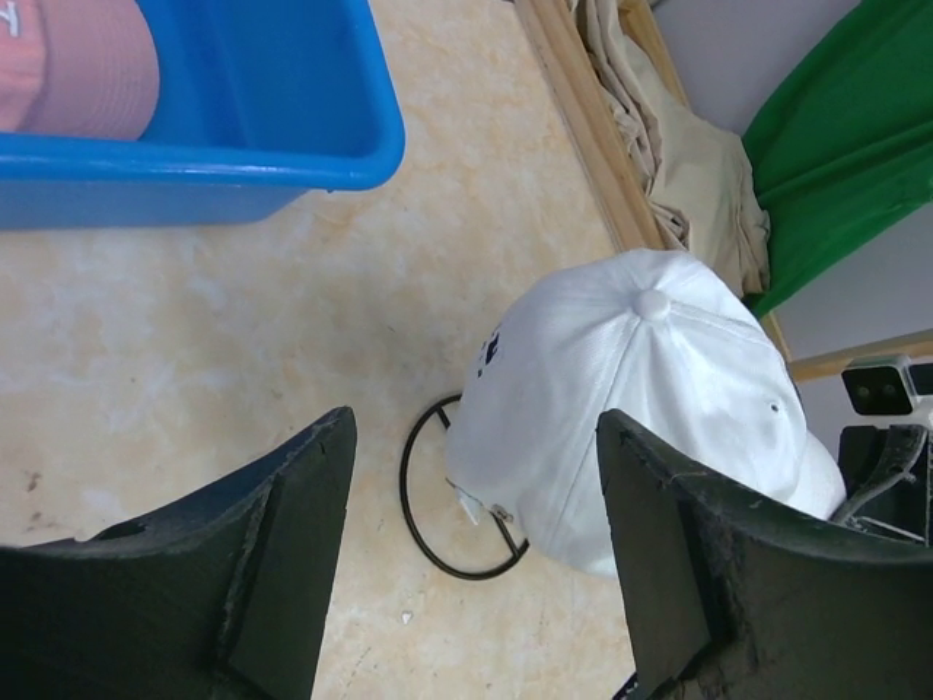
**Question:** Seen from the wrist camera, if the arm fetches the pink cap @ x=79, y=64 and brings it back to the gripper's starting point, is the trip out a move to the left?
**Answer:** Yes

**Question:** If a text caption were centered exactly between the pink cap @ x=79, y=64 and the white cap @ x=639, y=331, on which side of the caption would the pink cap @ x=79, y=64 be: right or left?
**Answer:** Left

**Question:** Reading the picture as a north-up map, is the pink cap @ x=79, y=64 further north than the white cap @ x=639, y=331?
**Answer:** Yes

